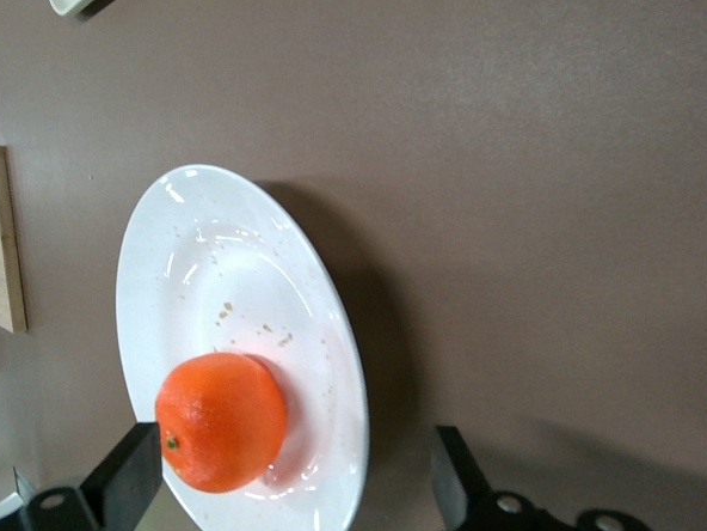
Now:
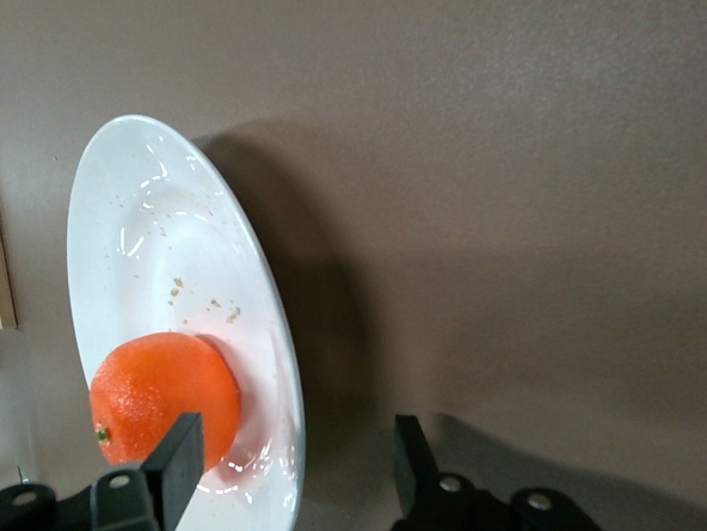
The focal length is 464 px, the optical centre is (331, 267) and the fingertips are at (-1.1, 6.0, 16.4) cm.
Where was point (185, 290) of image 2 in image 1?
[235, 313]
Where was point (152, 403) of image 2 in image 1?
[220, 417]
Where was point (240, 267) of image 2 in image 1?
[294, 297]
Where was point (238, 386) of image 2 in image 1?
[285, 402]
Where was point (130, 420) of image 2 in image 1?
[202, 432]
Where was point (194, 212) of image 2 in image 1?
[249, 245]
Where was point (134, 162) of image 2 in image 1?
[196, 200]
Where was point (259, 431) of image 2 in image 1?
[305, 442]
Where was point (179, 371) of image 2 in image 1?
[241, 389]
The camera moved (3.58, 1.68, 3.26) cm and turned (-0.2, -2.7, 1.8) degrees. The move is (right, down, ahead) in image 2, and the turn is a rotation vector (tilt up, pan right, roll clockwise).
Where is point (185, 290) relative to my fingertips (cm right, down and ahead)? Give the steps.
Match in image 1: (235, 313)
Lens distortion: small
Without the rotation = (235, 313) rotated by (0.2, 2.7, -1.8) degrees = (259, 314)
Disparity in x = 259 − 185 = 74 px
Pixels from centre = 259 − 331 = -72 px
Depth = (focal length × move right − pixels from centre × move ahead) / disparity = (464 × 3.58 − (-72) × 3.26) / 74 = (1661.12 − (-234.72)) / 74 = 1895.84 / 74 = 25.6 cm
Right of the camera = (x − centre x) × depth / focal length = (185 − 331) × 25.6 / 464 = -8.1 cm
Down from the camera = (y − centre y) × depth / focal length = (290 − 267) × 25.6 / 464 = 1.3 cm
From the fingertips = (right, down, depth) − fingertips = (-8.1, 1.3, 25.6) − (-1.1, 6.0, 16.4) = (-7.0, -4.7, 9.2) cm
If I closed now, would that point be between the fingertips? no
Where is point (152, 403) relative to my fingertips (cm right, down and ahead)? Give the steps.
Match in image 1: (220, 417)
Lens distortion: small
Without the rotation = (220, 417) rotated by (0.2, 2.7, -1.8) degrees = (248, 417)
Disparity in x = 248 − 152 = 96 px
Pixels from centre = 248 − 331 = -83 px
Depth = (focal length × move right − pixels from centre × move ahead) / disparity = (464 × 3.58 − (-83) × 3.26) / 96 = (1661.12 − (-270.58)) / 96 = 1931.7 / 96 = 20.1 cm
Right of the camera = (x − centre x) × depth / focal length = (152 − 331) × 20.1 / 464 = -7.8 cm
Down from the camera = (y − centre y) × depth / focal length = (403 − 267) × 20.1 / 464 = 5.9 cm
From the fingertips = (right, down, depth) − fingertips = (-7.8, 5.9, 20.1) − (-1.1, 6.0, 16.4) = (-6.7, -0.1, 3.7) cm
If I closed now, would that point be between the fingertips? no
